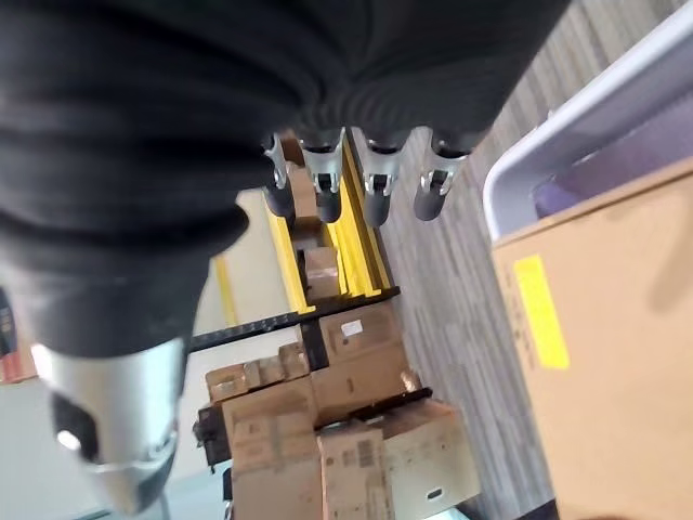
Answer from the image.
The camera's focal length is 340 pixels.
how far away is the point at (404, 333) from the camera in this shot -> 178.5 centimetres
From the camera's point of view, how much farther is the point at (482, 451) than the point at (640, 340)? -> 105.9 centimetres
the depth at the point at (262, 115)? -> 6.2 centimetres
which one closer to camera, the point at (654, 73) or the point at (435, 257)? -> the point at (654, 73)
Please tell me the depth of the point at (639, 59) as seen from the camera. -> 23.3 centimetres
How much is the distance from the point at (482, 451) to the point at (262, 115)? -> 155.8 centimetres
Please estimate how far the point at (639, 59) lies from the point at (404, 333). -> 162.4 centimetres
